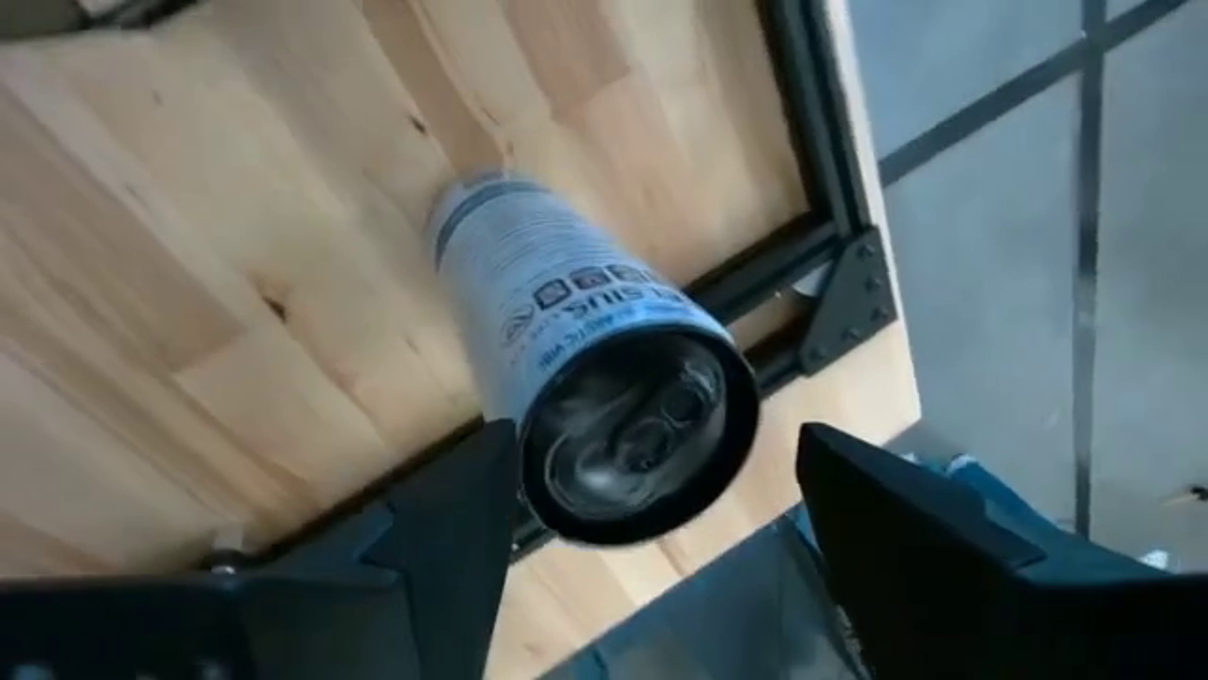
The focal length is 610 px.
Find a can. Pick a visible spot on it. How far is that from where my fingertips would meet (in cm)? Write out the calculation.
Where the fingertips would meet: pixel (674, 446), depth ≈ 10.9 cm
Can: pixel (614, 374), depth ≈ 12.1 cm
Forward = object depth - fingertip depth = 12.1 - 10.9 = 1.2 cm
Right of the fingertips ≈ -1.1 cm
Down from the fingertips ≈ -1.2 cm
Straight-line distance = √(forward² + right² + down²) = √(1.2² + (-1.1)² + (-1.2)²) = 2.0 cm
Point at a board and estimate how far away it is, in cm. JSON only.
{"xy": [236, 144], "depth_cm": 20.9}
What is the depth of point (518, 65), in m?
0.23
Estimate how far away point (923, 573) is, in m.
0.07
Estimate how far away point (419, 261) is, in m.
0.25
